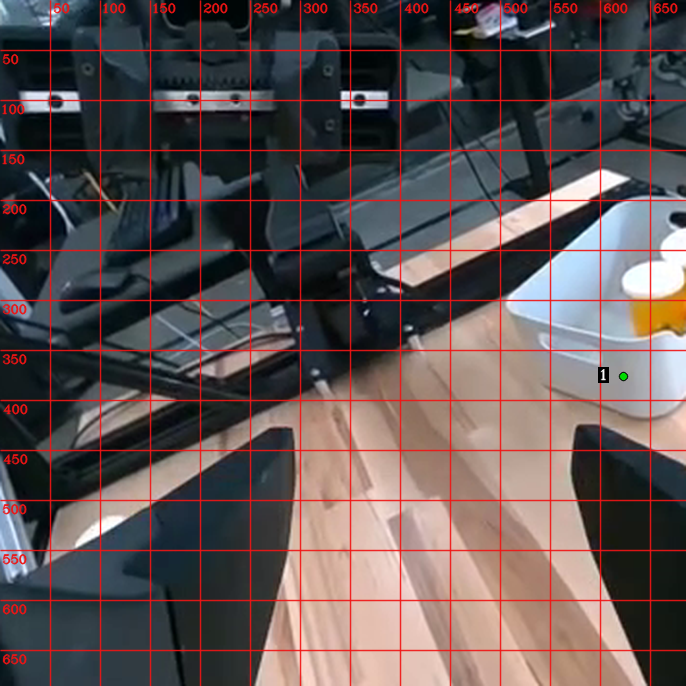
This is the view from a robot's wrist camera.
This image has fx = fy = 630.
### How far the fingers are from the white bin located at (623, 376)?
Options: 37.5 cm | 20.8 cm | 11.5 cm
37.5 cm

